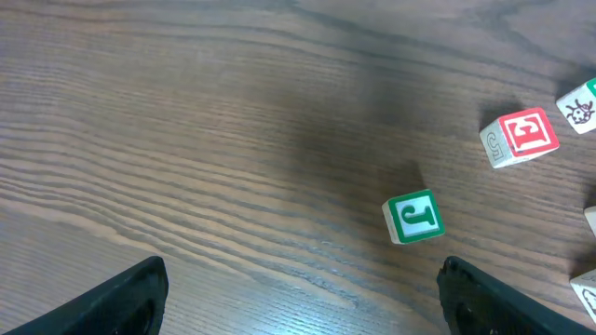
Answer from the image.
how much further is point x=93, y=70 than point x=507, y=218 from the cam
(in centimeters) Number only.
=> 7.7
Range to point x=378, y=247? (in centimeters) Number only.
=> 22.3
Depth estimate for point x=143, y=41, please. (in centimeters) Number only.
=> 29.2
